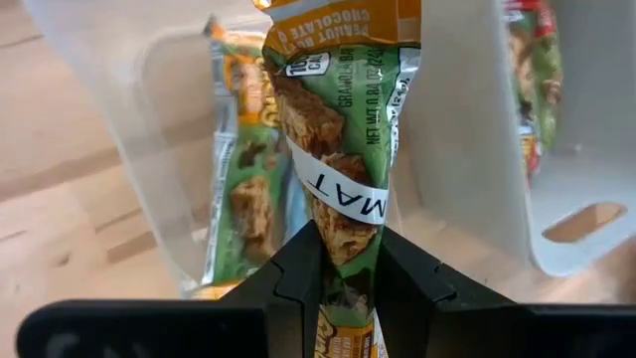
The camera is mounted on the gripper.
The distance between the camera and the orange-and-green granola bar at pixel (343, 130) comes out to 0.073 m.
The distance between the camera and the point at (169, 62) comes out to 0.150 m.
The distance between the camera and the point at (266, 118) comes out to 0.142 m.
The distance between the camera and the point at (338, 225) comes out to 0.079 m.
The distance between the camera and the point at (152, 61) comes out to 0.148 m.
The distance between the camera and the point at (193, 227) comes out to 0.164 m.
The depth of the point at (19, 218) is 0.138 m.
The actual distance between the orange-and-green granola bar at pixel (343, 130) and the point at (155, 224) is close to 0.126 m.
